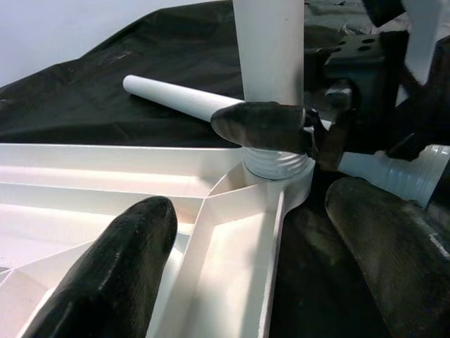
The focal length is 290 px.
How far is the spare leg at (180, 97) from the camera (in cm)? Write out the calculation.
Actual size ≈ 2.7 cm
Edge pixels: (178, 110), (183, 86)
Apparent size = √((183 - 178)² + (110 - 86)²) = 25 px
Depth = focal length × actual size / apparent size = 290 × 2.7 / 25 = 31.3 cm
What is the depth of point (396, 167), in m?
0.172
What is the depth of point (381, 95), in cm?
12.4
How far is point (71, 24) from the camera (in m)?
0.479
